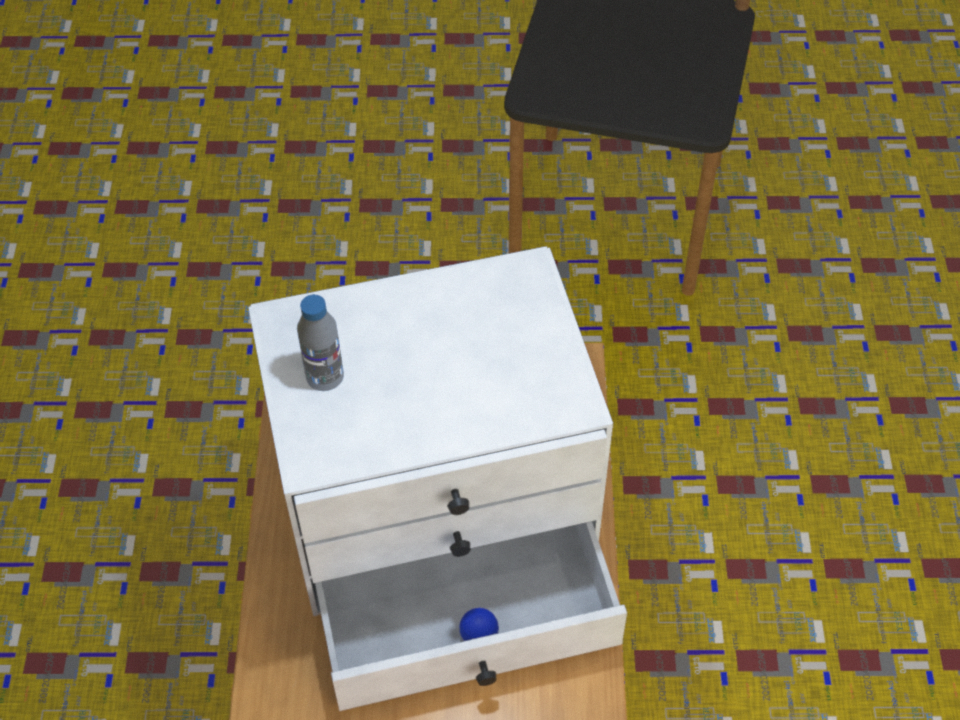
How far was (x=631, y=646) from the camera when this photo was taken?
2.581 metres

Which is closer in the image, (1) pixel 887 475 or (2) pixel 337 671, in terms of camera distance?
(2) pixel 337 671

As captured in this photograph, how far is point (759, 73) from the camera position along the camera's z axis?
11.305 ft

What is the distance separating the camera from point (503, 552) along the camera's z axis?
6.540 ft

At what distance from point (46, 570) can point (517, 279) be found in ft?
4.214

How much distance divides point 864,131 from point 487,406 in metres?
1.900

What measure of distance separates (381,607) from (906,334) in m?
1.509

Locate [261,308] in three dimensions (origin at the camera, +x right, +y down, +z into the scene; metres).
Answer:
(-0.282, -0.066, 1.847)

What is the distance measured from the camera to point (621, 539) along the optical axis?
8.886 ft

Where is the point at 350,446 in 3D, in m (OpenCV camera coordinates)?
(-0.156, 0.104, 1.723)

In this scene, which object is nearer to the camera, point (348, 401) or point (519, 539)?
point (348, 401)

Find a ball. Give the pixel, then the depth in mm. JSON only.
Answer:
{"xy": [478, 624], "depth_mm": 1873}

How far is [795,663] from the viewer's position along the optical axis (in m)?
2.559

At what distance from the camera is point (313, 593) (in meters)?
1.913

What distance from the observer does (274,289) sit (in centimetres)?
307.1

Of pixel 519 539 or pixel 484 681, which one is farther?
pixel 519 539

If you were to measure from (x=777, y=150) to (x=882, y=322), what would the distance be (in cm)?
52.4

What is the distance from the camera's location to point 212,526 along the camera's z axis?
107.62 inches
